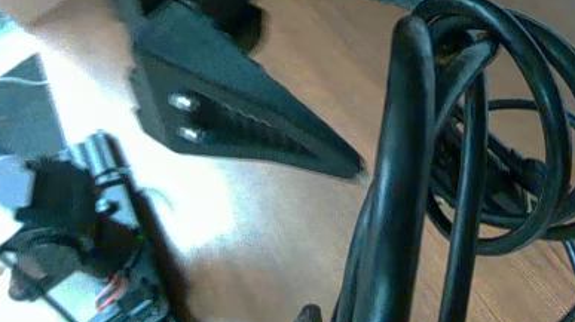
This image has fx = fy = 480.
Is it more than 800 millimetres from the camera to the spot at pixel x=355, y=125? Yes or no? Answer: no
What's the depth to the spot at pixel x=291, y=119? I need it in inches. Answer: around 6.0 inches
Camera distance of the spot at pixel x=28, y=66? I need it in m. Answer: around 2.276 metres
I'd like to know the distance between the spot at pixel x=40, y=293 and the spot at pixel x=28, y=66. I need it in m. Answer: around 2.074 metres
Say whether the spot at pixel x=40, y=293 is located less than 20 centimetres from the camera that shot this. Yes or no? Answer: no
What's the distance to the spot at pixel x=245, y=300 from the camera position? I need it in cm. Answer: around 50.4 centimetres
